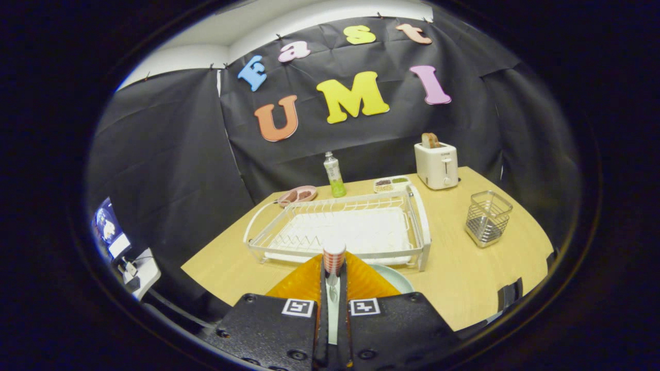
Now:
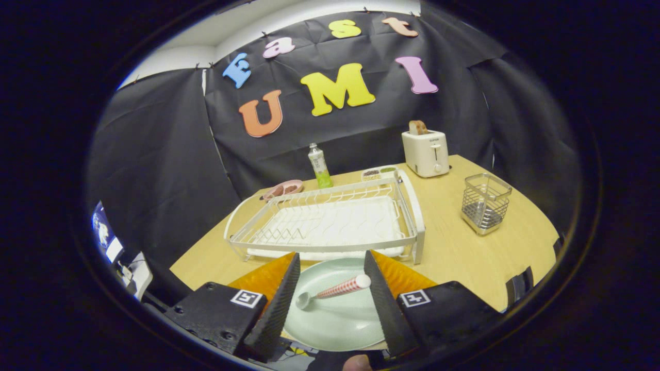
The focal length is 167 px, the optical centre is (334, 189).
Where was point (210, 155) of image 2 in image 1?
[224, 157]
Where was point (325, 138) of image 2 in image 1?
[340, 146]
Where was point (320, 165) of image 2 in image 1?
[335, 173]
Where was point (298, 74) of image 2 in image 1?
[314, 81]
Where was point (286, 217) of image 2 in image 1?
[302, 223]
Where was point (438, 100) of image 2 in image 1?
[450, 110]
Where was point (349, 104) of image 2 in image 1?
[364, 113]
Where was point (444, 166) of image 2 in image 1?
[453, 179]
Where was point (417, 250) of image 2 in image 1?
[422, 259]
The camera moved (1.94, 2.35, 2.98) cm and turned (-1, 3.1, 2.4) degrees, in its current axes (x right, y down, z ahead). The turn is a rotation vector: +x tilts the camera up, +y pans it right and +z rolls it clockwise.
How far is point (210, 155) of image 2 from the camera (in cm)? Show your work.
Match in image 1: (224, 157)
Lens distortion: too large to triangulate
Depth by eye ≈ 82.6 cm
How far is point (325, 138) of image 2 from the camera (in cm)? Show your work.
Match in image 1: (340, 146)
Lens distortion: too large to triangulate
Depth by eye ≈ 84.9 cm
